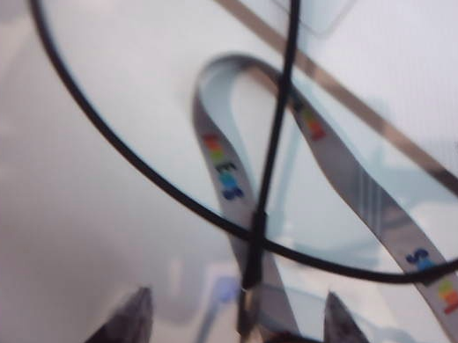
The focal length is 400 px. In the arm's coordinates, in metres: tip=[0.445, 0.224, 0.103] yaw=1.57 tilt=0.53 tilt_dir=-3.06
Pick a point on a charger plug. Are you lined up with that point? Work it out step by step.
Charger plug: at (247, 267)
Where the gripper would land: (259, 237)
Gap right in the picture ≈ -0.004 m
Gap up in the picture ≈ -0.011 m
Picture right, in the arm's axes = (cos(yaw), sin(yaw)) = (cos(1.57), sin(1.57)) = (0.001, 1.000)
Picture up, in the arm's axes = (-sin(yaw), cos(yaw)) = (-1.000, 0.001)
Move = gap right × picture right + gap up × picture up = -0.004 × (0.001, 1.000) + (-0.011) × (-1.000, 0.001) = (0.011, -0.004) m
Target = tip + move = (0.445, 0.224) + (0.011, -0.004) = (0.456, 0.220) m
Length of the move = √(0.011² + (-0.004)²) = 0.012 m
Lined up (within 0.02 m)? 0.012 < 0.02, so yes
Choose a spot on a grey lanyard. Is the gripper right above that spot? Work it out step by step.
Grey lanyard: at (375, 220)
Where the gripper would land: (259, 237)
Gap right in the picture ≈ 0.043 m
Gap up in the picture ≈ 0.007 m
Picture right, in the arm's axes = (cos(yaw), sin(yaw)) = (cos(1.57), sin(1.57)) = (0.001, 1.000)
Picture up, in the arm's axes = (-sin(yaw), cos(yaw)) = (-1.000, 0.001)
Move = gap right × picture right + gap up × picture up = 0.043 × (0.001, 1.000) + 0.007 × (-1.000, 0.001) = (-0.007, 0.043) m
Target = tip + move = (0.445, 0.224) + (-0.007, 0.043) = (0.438, 0.267) m
Length of the move = √((-0.007)² + 0.043²) = 0.044 m
Lined up (within 0.02 m)? 0.044 ≥ 0.02, so no
